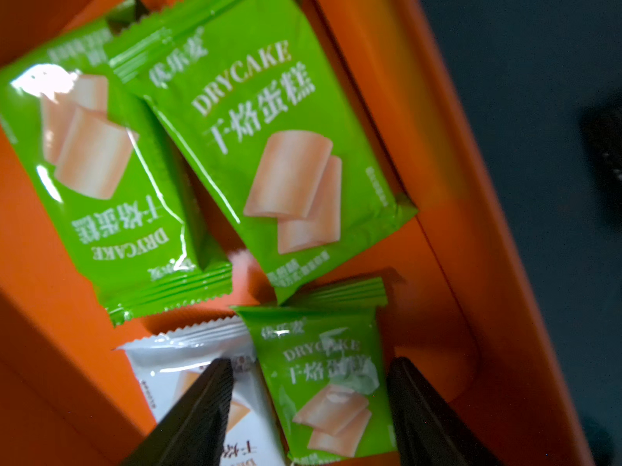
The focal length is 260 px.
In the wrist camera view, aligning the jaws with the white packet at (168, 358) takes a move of 4.7 centimetres to the left and 0.9 centimetres up.
